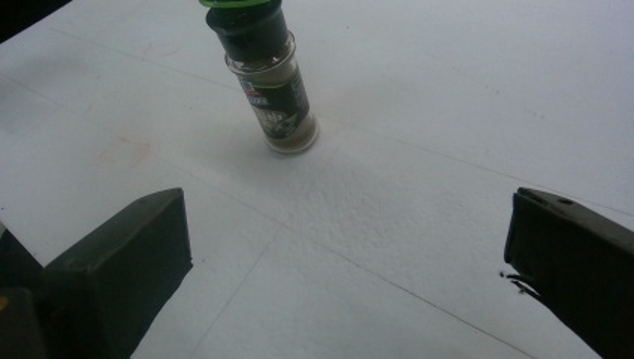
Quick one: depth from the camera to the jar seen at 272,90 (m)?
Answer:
0.191
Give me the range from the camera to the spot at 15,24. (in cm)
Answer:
48.6
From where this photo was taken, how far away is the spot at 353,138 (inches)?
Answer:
9.4
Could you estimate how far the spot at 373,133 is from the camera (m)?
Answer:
0.238
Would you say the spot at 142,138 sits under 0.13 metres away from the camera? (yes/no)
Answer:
No.
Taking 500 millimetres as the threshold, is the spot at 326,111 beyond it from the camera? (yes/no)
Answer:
No.
